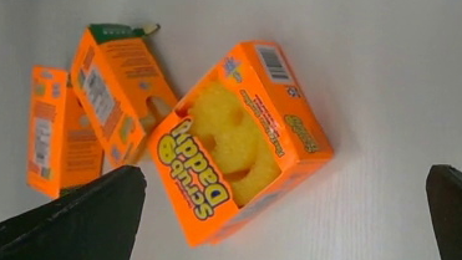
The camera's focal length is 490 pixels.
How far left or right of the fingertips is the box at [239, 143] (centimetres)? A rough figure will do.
About 4 centimeters to the left.
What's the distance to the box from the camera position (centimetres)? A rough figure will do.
Roughly 36 centimeters.
